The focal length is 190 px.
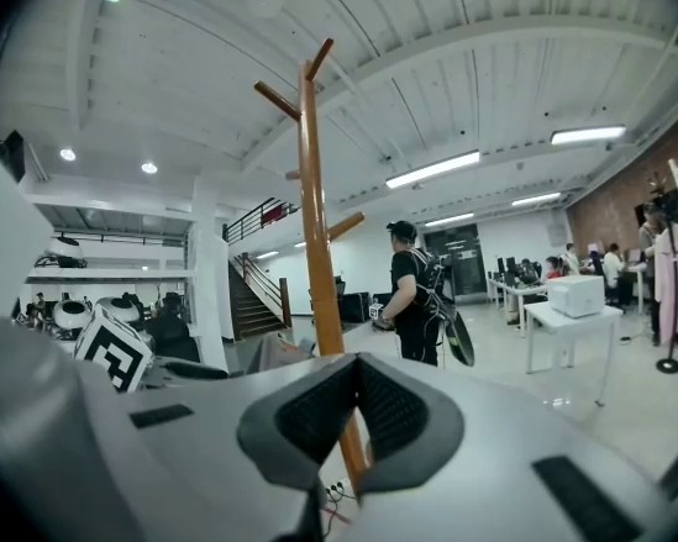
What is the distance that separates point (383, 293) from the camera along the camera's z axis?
4.190 metres

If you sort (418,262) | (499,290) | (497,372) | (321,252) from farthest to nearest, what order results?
(499,290)
(497,372)
(418,262)
(321,252)

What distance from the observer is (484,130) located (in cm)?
146.1

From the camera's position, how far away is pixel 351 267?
181.83 inches

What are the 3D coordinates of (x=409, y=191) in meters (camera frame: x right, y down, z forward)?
(1.279, -1.456, 3.080)

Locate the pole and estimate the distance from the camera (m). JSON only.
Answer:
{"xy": [311, 225], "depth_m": 0.227}

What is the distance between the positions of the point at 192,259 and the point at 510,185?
5.348 meters

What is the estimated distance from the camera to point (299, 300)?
16.489 ft

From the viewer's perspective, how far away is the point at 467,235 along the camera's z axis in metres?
3.980

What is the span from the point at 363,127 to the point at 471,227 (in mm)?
3876

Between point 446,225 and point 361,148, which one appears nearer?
point 361,148

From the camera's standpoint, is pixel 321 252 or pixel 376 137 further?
pixel 376 137

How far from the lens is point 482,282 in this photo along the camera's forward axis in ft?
12.793

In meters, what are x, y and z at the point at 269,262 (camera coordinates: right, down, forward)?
(-2.164, -0.255, 5.702)

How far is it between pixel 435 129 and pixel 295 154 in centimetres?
166.9

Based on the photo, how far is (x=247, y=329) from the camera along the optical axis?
393.9 cm

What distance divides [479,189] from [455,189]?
0.620 m

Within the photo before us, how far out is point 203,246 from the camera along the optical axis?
1625 mm
